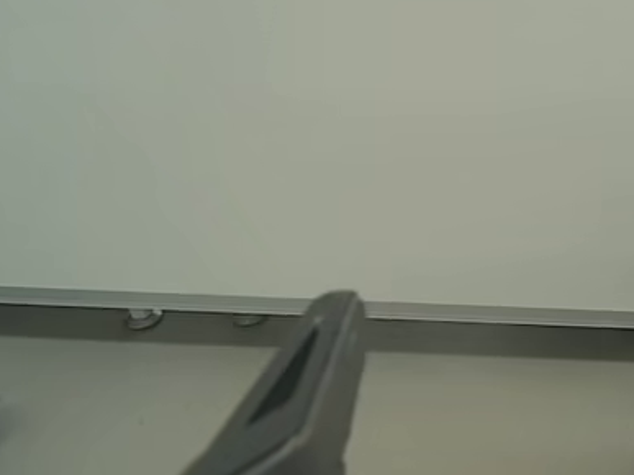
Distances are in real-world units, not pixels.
Prompt: Can you estimate how far the point at column 94, row 277 is from the point at column 120, row 164?
Response: about 134 mm

Prompt: how far apart the point at column 603, row 461 and the point at column 313, row 166
Response: about 361 mm

Prompt: please estimate depth for the point at column 539, row 357
Response: about 786 mm

Prompt: How far from the point at column 413, row 40 is the point at column 539, row 357?
Response: about 353 mm

Prompt: I want the depth gap: how far behind the point at column 413, row 40 is the point at column 120, row 164?
Response: about 121 mm

Prompt: Work out how far the point at column 22, row 225 is from the camera's viewpoint.
Response: about 803 mm

Prompt: What's the camera depth reading for the point at column 603, row 461?
Response: about 667 mm

Prompt: When you look at this photo, can you tell me which of the two, the point at column 313, row 166 or the point at column 94, row 277, is positioned farther away from the camera that took it?
Response: the point at column 94, row 277

